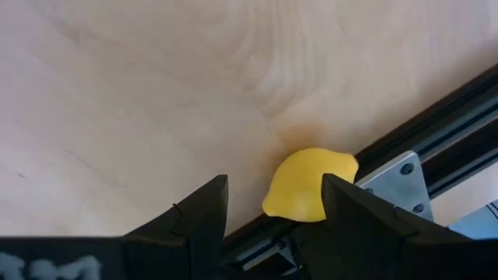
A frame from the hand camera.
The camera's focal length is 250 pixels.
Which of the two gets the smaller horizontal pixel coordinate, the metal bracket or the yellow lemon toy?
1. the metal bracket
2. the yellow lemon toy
2
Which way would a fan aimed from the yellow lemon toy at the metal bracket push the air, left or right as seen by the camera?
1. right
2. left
1
